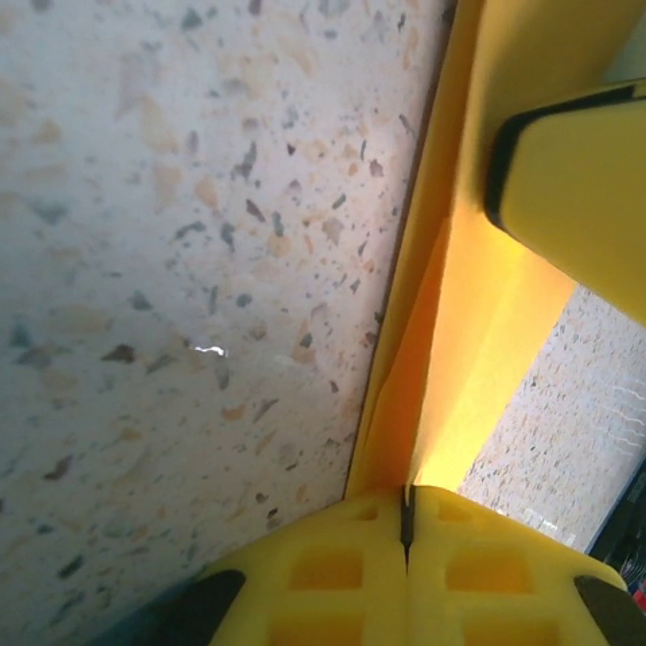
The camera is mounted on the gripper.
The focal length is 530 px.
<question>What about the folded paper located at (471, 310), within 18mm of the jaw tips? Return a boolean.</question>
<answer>False</answer>
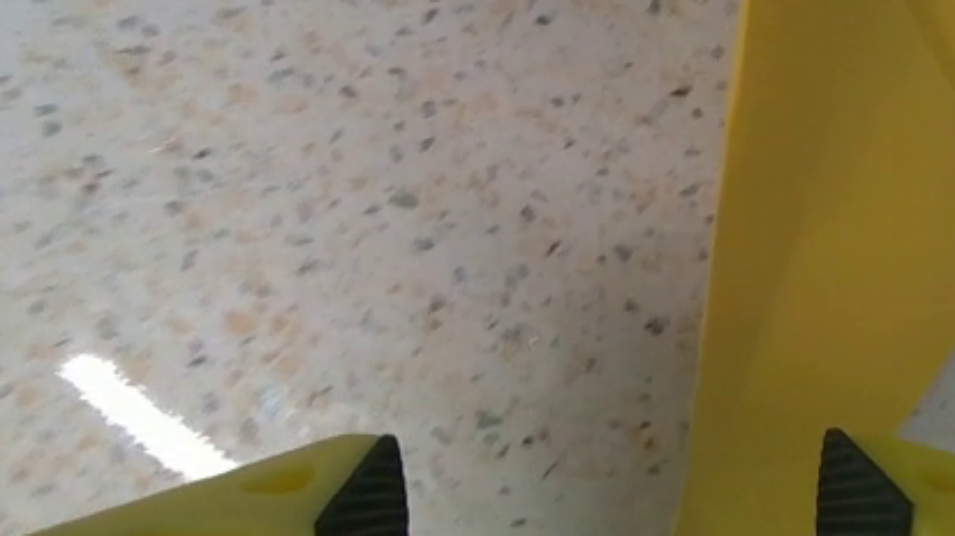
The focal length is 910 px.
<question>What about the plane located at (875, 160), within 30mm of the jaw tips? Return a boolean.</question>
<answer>False</answer>
